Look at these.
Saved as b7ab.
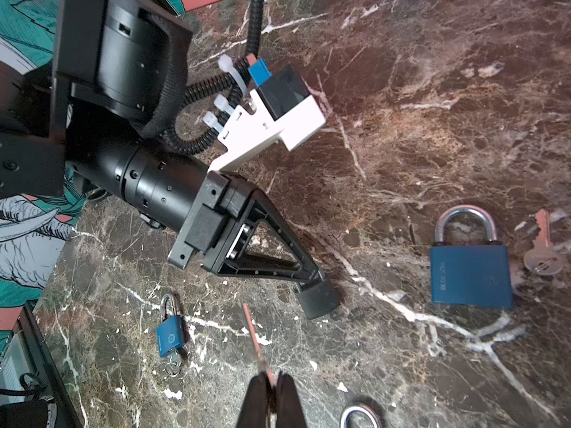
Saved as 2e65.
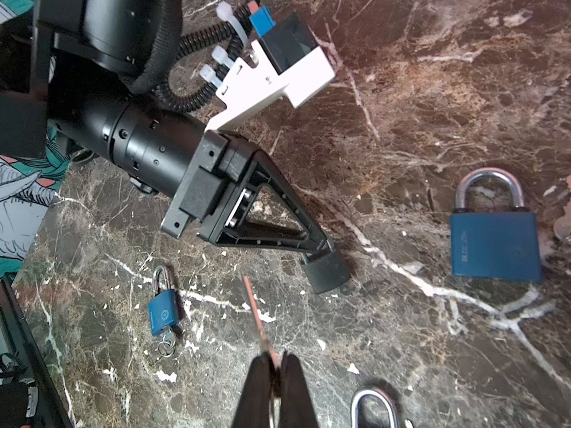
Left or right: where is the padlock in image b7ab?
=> right
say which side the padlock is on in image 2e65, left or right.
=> right
